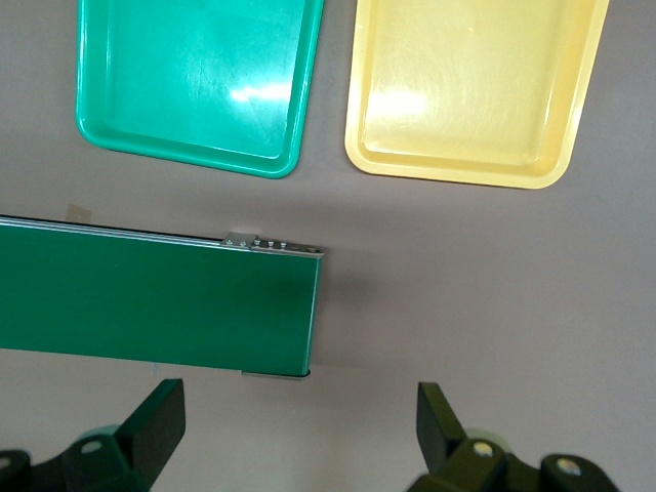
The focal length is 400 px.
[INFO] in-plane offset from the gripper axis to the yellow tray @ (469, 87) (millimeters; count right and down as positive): [176, -211]
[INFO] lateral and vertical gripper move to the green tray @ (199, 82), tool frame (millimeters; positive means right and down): [-138, -215]
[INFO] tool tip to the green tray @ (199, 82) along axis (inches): 13
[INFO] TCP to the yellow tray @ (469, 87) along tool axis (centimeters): 32
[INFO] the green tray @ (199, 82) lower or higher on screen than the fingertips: higher
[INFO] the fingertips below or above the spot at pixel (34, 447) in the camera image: above
